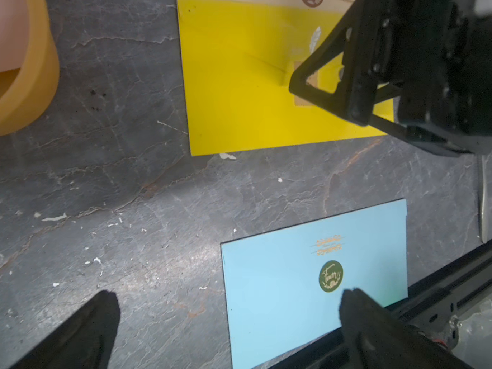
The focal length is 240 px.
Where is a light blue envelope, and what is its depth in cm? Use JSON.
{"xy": [284, 289], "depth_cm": 22.2}
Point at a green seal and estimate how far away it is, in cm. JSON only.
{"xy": [332, 269], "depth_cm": 24.1}
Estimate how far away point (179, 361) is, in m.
0.192
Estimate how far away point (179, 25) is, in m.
0.179
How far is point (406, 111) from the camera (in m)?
0.125
